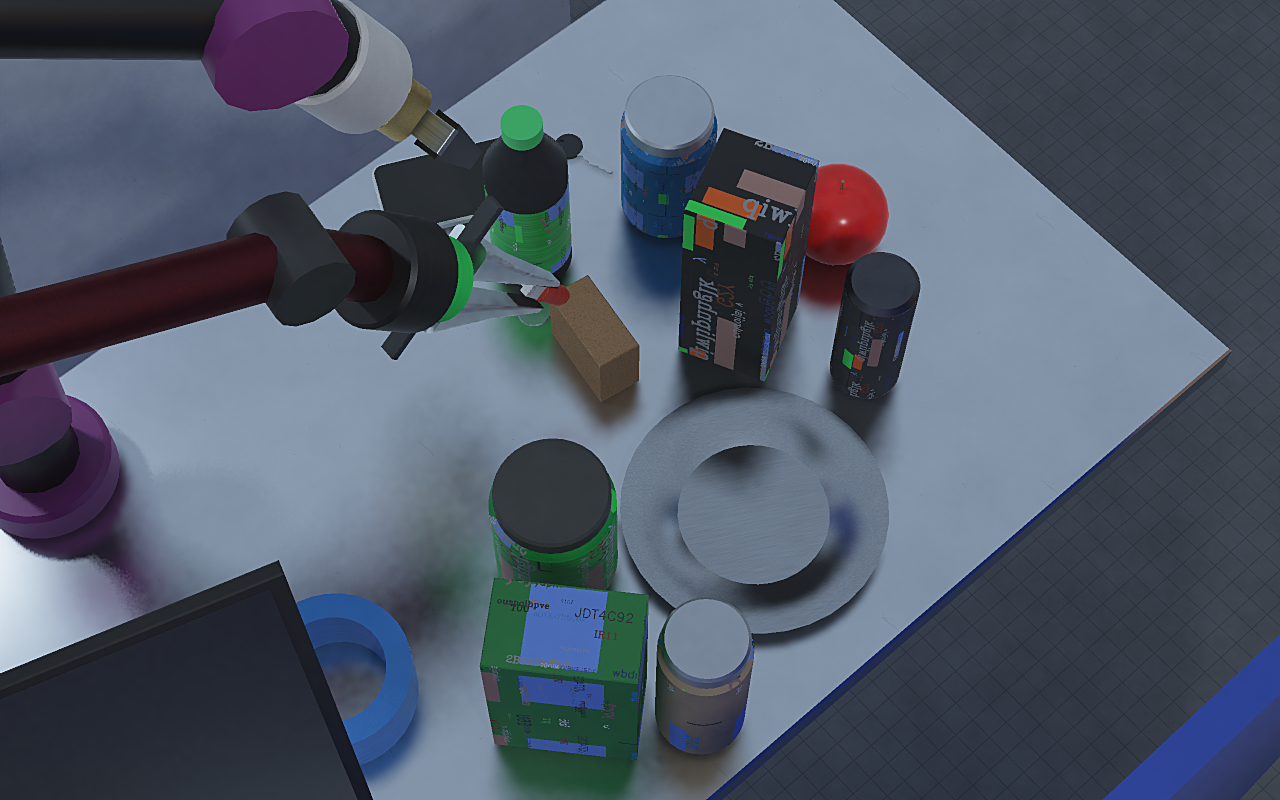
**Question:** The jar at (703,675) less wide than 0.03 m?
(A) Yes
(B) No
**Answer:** B

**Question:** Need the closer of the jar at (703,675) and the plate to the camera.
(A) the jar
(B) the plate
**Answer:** A

